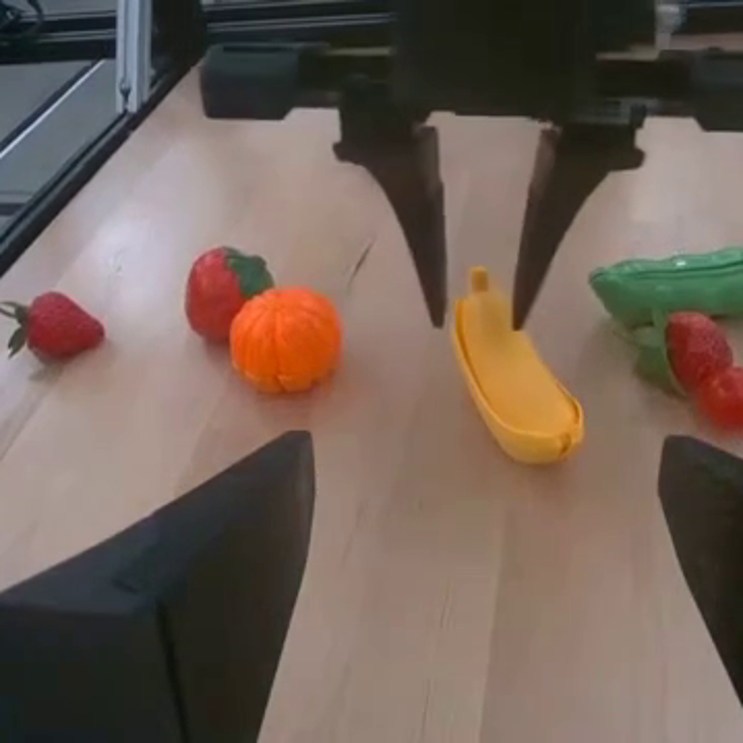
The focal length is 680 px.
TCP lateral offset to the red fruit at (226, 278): left: 10.6 centimetres
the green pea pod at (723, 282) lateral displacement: right: 12.6 centimetres
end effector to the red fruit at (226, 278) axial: 22.8 centimetres
